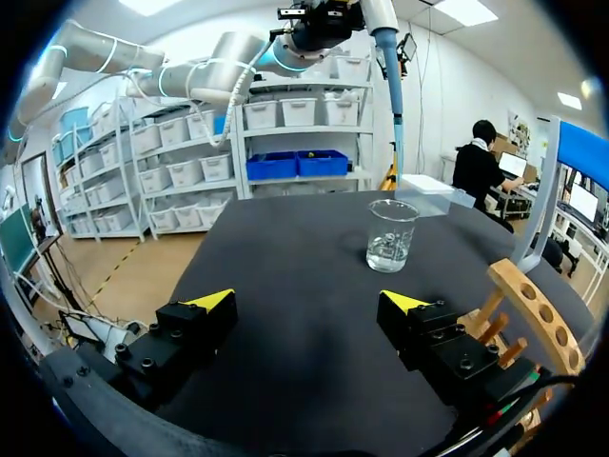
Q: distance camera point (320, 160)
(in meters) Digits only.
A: 1.56
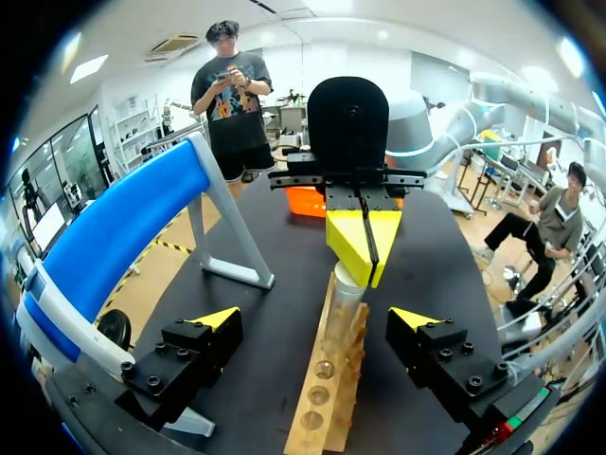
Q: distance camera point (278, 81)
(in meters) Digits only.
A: 3.97
